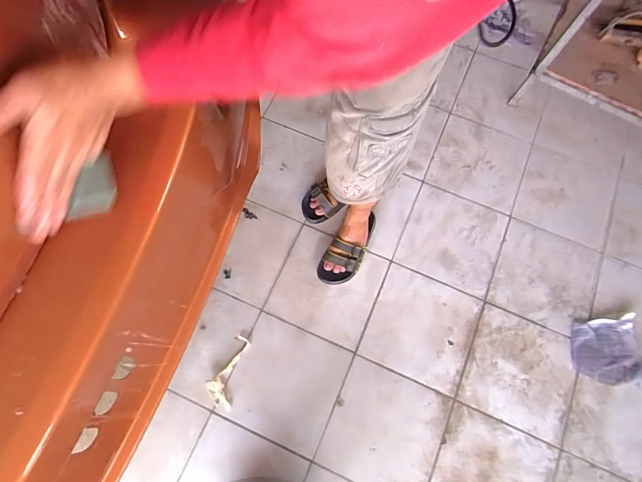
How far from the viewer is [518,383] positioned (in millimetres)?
1067

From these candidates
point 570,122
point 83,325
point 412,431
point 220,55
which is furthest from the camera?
point 570,122

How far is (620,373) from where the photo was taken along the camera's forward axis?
1086 millimetres

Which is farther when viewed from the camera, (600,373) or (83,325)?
(600,373)

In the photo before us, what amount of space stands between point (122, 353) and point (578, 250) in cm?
132.0

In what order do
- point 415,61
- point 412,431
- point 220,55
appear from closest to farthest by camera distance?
point 415,61 < point 220,55 < point 412,431

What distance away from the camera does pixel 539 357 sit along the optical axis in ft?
3.587

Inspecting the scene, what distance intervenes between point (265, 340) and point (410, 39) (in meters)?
0.941

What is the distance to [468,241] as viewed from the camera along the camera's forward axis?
1193mm

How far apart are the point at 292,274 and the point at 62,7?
84.9 cm

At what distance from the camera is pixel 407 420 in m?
1.021

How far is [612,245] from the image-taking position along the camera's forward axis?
1.190 meters

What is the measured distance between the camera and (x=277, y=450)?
39.43 inches

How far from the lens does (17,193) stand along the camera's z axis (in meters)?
0.381

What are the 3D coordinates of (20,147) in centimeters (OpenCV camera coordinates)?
(-29.7, -9.2, 36.7)

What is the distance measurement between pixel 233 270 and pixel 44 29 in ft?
2.667

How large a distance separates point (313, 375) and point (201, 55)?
90.2 cm

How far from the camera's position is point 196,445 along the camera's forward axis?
39.30 inches

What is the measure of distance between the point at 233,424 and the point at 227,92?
0.923 metres

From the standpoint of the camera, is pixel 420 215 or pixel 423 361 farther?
pixel 420 215

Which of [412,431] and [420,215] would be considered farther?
[420,215]

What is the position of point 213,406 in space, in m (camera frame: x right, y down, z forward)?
(-0.293, 0.449, 1.021)

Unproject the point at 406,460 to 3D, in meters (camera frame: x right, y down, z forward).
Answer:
(0.224, 0.576, 0.990)
